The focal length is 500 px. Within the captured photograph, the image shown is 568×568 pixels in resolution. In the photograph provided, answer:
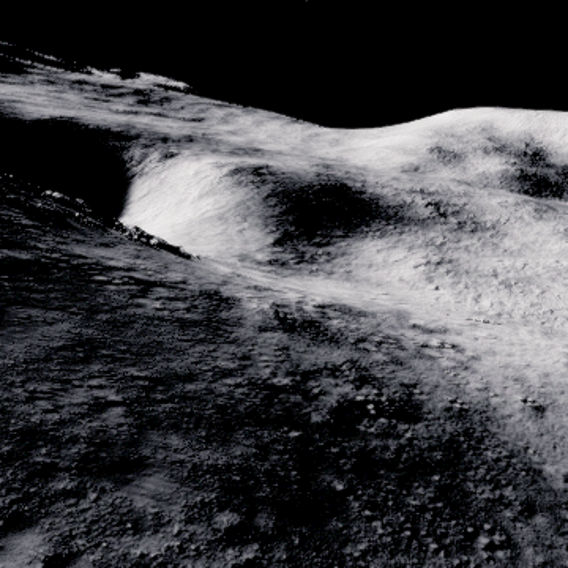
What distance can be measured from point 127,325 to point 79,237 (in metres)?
8.64

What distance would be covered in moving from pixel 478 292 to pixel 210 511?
53712 millimetres

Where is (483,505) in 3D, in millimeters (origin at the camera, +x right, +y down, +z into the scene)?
(5348, 5890, 14988)

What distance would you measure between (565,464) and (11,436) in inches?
696

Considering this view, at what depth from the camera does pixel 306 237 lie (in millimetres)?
71019

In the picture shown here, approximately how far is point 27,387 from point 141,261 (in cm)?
1253

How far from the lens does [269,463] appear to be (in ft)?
42.6

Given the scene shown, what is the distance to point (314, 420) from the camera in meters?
15.8

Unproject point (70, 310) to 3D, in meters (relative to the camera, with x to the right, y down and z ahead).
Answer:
(-6.67, 0.76, 15.54)

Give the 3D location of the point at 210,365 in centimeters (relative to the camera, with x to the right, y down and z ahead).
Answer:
(-236, 247, 1625)

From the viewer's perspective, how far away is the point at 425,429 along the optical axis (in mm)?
17865

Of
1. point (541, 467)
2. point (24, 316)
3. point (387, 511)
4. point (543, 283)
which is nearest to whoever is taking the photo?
point (387, 511)

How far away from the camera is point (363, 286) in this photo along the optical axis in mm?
57173

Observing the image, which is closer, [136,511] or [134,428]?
[136,511]

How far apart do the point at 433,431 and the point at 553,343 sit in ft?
70.8

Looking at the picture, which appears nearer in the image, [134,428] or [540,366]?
[134,428]

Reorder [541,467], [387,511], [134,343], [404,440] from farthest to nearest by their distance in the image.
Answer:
1. [541,467]
2. [404,440]
3. [134,343]
4. [387,511]

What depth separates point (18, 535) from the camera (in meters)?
8.37

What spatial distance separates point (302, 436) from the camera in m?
14.7

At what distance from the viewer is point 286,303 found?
27019 mm

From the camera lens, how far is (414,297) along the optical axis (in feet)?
183

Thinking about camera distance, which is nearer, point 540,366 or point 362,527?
point 362,527

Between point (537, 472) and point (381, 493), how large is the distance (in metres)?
7.13
